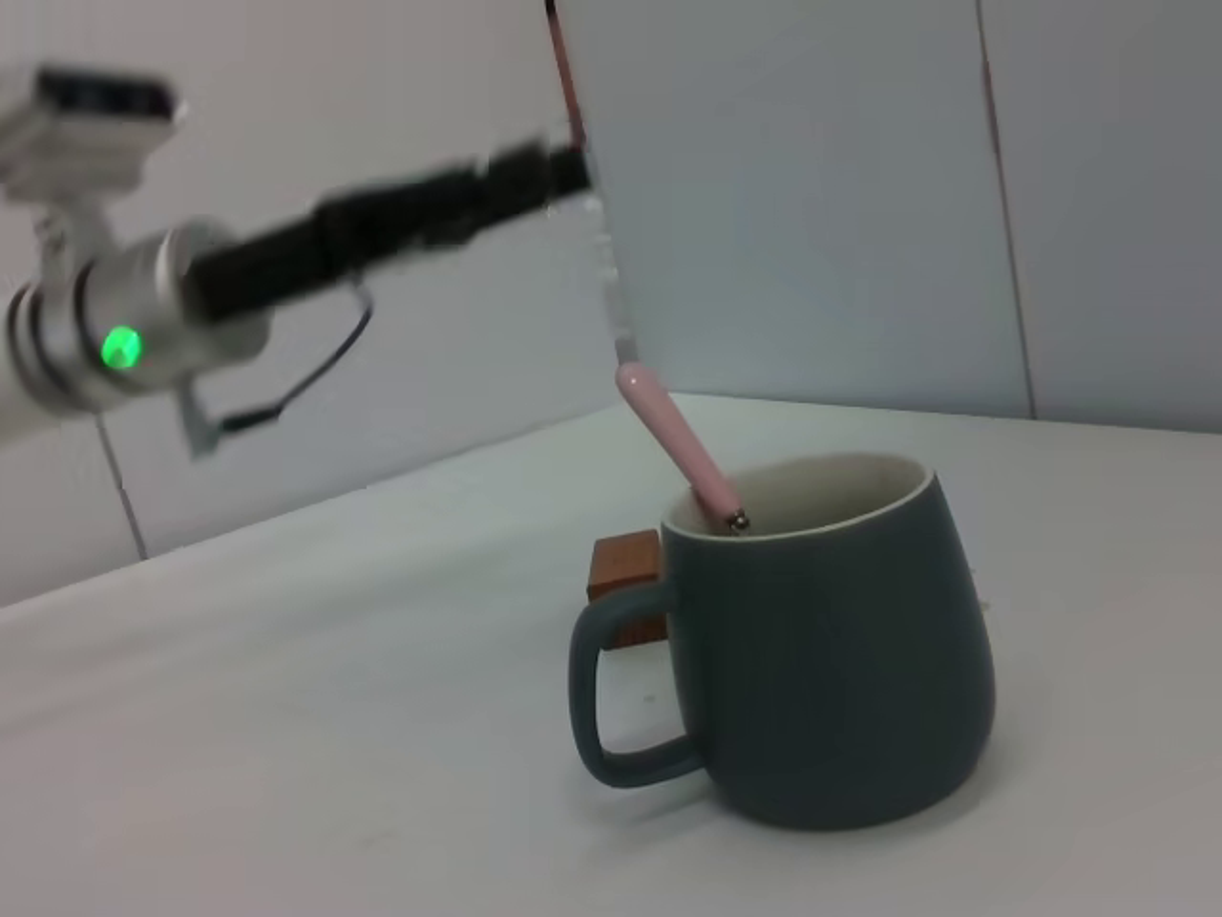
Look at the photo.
Which is farther out, the pink spoon or the grey cup? Answer: It would be the pink spoon.
Quick one: is the grey cup under 0.06 m wide? Answer: No.
